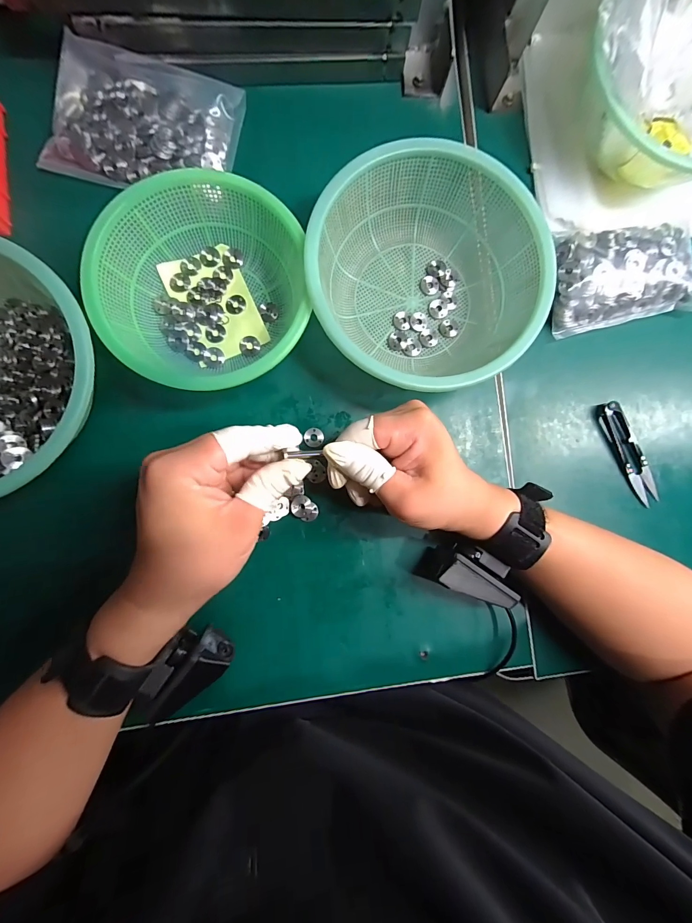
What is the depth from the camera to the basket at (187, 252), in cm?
27.9
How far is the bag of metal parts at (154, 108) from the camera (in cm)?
30.7
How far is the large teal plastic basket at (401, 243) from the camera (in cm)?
29.2
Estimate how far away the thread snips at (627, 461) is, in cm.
33.4
